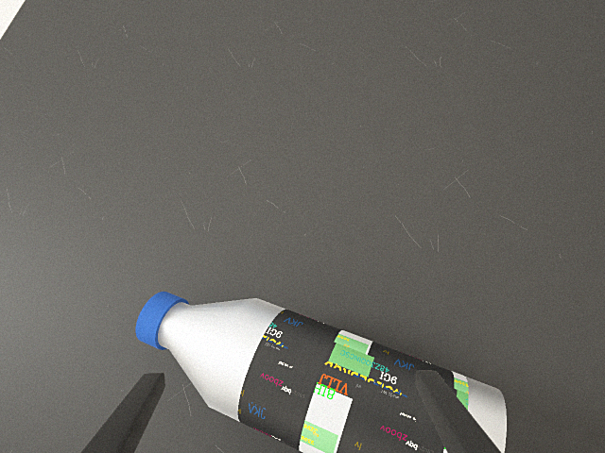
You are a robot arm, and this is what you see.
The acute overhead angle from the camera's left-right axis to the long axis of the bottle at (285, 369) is 22 degrees.
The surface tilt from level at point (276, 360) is 6 degrees.
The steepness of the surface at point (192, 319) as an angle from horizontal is 31 degrees.
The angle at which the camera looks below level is 64 degrees.
